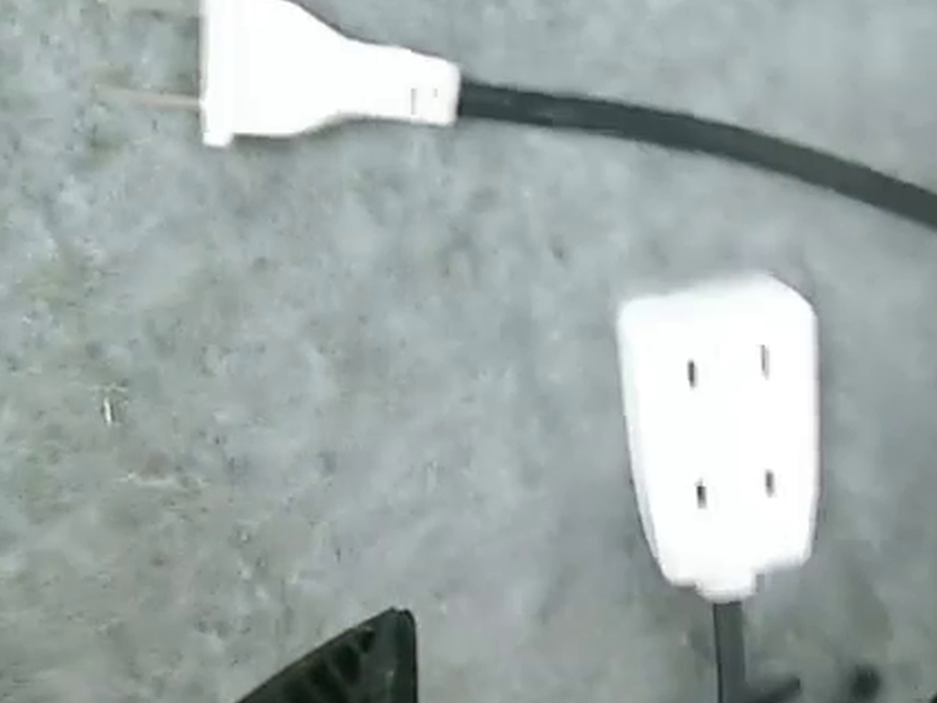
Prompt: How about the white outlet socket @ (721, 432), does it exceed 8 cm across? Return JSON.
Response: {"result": false}

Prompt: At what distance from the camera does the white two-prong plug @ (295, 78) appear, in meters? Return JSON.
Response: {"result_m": 0.160}

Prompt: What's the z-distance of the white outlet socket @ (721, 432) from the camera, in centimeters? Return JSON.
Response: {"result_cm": 18.9}

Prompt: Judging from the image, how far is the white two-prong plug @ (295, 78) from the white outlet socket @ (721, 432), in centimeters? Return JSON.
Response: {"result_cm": 9.7}

